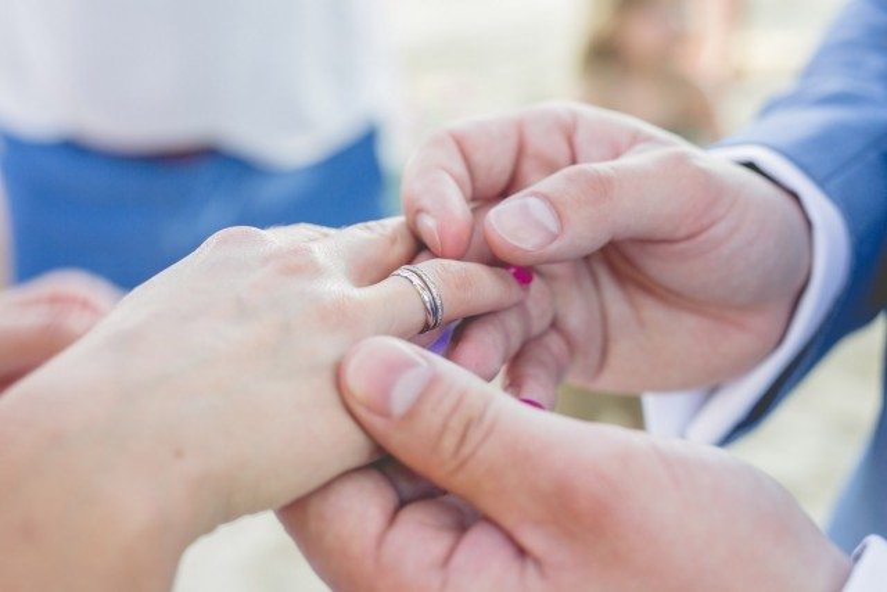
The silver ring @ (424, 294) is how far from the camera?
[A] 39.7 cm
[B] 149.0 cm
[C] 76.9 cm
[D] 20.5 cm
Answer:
[A]
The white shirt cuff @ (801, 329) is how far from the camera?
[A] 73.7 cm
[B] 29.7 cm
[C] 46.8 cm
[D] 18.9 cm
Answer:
[C]
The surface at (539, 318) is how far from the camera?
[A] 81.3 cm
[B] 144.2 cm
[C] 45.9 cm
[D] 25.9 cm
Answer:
[C]
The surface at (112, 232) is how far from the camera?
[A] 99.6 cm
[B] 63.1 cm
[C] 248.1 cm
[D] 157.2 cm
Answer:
[B]
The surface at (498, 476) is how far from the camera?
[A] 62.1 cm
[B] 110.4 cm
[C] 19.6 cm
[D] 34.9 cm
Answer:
[D]
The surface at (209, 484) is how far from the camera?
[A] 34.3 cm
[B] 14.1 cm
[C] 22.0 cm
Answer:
[A]
